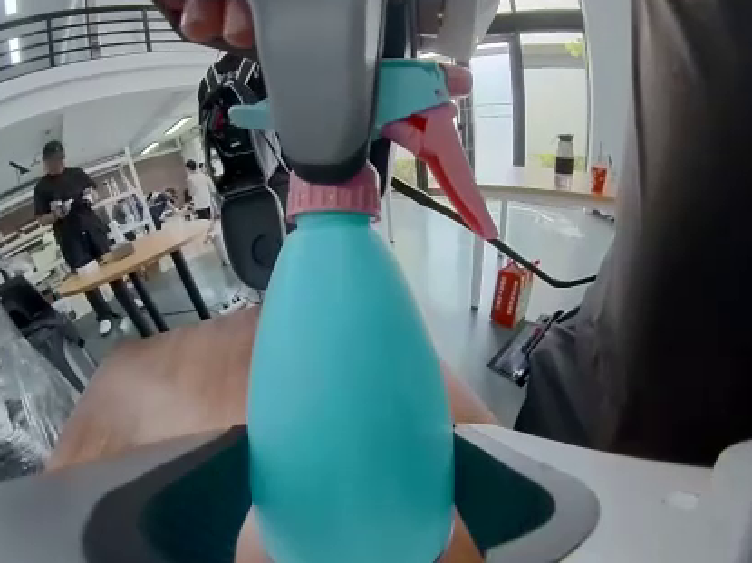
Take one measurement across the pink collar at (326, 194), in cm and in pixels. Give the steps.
True span ~ 3.3 cm
Edges: (288, 195), (377, 193)
Apparent span = sqrt((377 - 288)**2 + (195 - 193)**2) = 89 px
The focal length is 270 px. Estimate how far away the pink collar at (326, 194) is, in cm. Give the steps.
Distance = focal length * true span / apparent span = 270 * 3.3 / 89 = 10.0 cm
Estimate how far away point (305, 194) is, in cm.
9.6
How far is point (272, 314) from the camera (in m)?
0.093
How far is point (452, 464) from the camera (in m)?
0.091
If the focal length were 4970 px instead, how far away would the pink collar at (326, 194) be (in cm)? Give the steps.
Distance = focal length * true span / apparent span = 4970 * 3.3 / 89 = 184.3 cm
